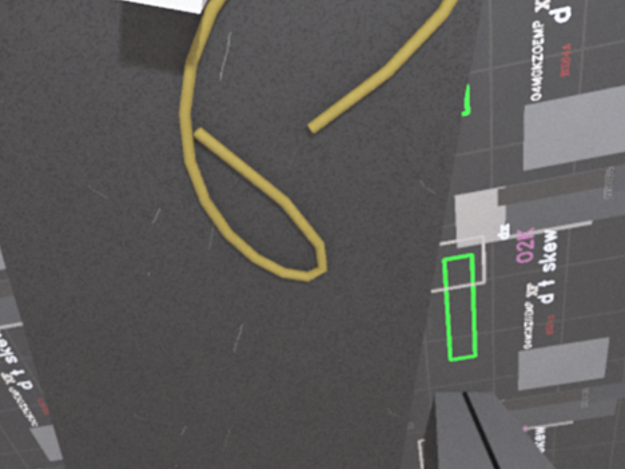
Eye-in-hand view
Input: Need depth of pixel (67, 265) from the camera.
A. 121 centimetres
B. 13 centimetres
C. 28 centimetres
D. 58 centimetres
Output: C. 28 centimetres
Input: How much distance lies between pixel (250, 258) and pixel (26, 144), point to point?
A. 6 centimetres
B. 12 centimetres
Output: B. 12 centimetres
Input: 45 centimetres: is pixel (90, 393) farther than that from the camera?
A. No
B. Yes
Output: A. No
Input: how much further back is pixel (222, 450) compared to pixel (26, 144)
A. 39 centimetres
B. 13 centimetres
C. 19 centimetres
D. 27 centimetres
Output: B. 13 centimetres
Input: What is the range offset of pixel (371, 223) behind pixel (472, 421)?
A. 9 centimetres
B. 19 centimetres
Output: B. 19 centimetres
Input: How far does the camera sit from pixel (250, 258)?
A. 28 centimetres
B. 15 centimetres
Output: A. 28 centimetres
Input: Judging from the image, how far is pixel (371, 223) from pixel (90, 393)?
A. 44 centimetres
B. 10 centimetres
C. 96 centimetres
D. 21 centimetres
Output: D. 21 centimetres
